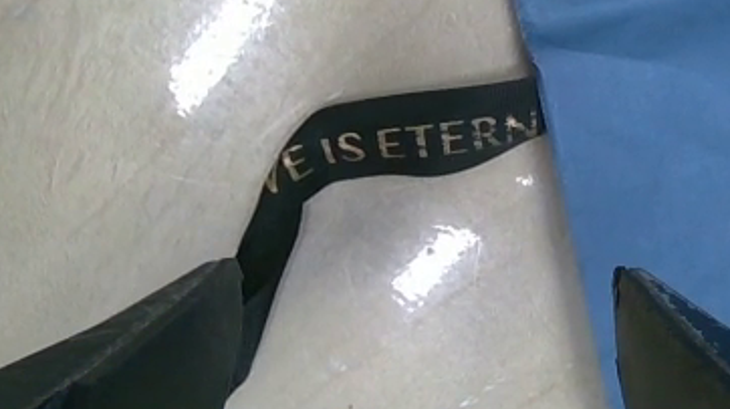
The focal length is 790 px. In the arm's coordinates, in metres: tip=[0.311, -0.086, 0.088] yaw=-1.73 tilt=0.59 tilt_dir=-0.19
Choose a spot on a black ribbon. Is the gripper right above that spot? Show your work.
Black ribbon: pixel (398, 152)
Spot straight below the gripper: (430, 178)
Error right in the image ≈ -0.008 m
Error up in the image ≈ 0.008 m
Image right, in the arm's axes = (cos(yaw), sin(yaw)) = (cos(-1.73), sin(-1.73)) = (-0.159, -0.987)
Image up, in the arm's axes = (-sin(yaw), cos(yaw)) = (0.987, -0.159)
Move = error right * image right + error up * image up = -0.008 * (-0.159, -0.987) + 0.008 * (0.987, -0.159) = (0.009, 0.007) m
Goal = tip + move = (0.311, -0.086) + (0.009, 0.007) = (0.320, -0.079) m
Length of the move = sqrt(0.009^2 + 0.007^2) = 0.011 m
Lined up (within 0.02 m)? 0.011 < 0.02, so yes
